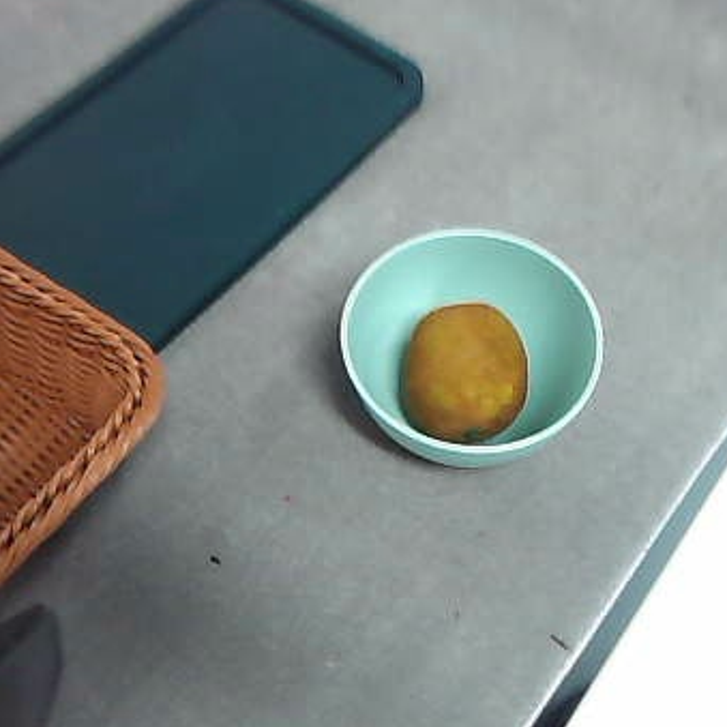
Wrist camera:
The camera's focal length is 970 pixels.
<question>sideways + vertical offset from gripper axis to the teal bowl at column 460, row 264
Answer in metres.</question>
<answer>0.016 m to the right and 0.038 m down.</answer>
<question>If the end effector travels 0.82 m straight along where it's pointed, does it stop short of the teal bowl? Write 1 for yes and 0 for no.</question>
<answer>0</answer>
